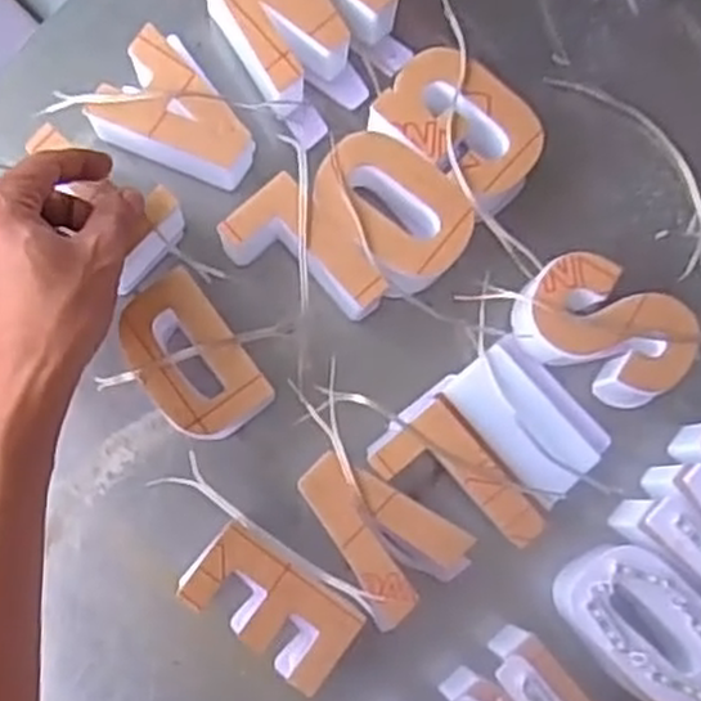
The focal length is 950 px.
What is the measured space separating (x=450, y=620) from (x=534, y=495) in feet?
0.36

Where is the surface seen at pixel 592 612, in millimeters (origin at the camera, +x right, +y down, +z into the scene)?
(115, 126, 473)

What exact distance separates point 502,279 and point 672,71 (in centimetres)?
17.2

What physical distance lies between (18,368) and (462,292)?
0.24 m

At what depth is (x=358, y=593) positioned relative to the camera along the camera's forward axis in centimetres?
47.0

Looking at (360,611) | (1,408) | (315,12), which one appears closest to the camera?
(1,408)

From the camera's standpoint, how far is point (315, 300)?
0.53 meters

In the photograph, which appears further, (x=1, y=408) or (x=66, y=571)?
(x=66, y=571)

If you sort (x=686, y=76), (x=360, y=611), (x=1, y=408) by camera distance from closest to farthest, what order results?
(x=1, y=408) < (x=360, y=611) < (x=686, y=76)

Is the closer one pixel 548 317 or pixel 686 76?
pixel 548 317

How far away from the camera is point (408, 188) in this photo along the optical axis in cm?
50.9

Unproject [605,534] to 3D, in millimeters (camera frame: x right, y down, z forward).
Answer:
(136, 99, 531)

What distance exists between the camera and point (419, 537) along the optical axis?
47.7 cm

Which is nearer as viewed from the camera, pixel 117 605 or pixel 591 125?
pixel 117 605

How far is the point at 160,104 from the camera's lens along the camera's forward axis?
1.657 ft

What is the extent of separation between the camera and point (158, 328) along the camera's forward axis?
48.7 cm

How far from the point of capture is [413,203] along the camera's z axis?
0.51 m

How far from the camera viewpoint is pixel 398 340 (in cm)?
52.7

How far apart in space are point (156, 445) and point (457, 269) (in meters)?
0.19

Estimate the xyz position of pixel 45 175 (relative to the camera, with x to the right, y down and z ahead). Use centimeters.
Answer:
(-14.2, -8.2, 43.5)

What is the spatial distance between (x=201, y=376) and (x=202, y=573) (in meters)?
0.10

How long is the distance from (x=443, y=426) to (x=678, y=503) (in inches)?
4.72

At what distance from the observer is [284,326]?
53.2 cm
